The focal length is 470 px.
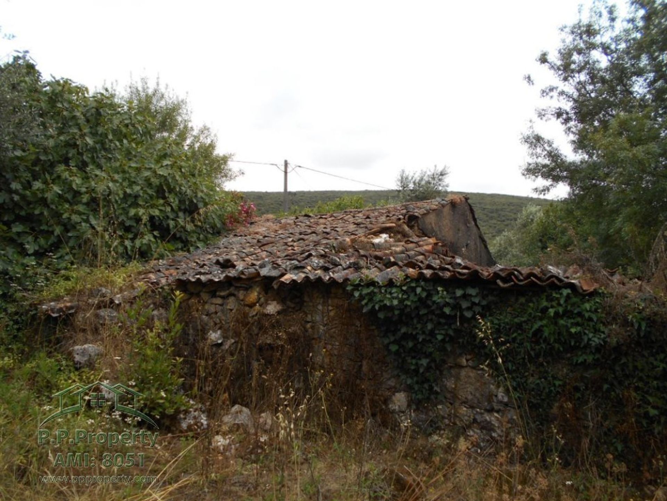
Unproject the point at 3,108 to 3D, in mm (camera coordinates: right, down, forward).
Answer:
(-4837, -2081, 6867)

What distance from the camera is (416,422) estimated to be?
5.14m

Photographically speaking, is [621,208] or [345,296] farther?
[621,208]

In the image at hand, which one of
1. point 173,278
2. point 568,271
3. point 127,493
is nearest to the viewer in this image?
point 127,493

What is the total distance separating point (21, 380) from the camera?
5.11m

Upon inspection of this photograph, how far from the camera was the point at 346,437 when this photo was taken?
4.66m

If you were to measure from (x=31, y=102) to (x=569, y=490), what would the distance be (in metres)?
8.93

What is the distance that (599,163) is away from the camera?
11750mm

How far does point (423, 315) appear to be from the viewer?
5.12 metres

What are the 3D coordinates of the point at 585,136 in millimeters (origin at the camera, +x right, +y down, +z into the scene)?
(6931, -3143, 12891)

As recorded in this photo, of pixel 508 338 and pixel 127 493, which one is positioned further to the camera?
pixel 508 338

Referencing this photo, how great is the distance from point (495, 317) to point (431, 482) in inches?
79.4

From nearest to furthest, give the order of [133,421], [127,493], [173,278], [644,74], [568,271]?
[127,493], [133,421], [568,271], [173,278], [644,74]

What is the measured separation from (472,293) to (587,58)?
1238cm

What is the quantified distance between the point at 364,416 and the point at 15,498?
10.4ft

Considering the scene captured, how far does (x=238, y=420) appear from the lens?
15.4 ft

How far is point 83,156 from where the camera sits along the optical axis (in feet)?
26.7

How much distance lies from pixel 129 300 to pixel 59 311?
970mm

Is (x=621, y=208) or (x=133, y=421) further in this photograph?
(x=621, y=208)

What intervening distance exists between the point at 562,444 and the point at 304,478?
2.50 meters

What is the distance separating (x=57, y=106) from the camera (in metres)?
7.99

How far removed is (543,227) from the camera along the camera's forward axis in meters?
17.1

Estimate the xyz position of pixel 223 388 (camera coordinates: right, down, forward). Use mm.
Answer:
(-1009, 1265, 4289)
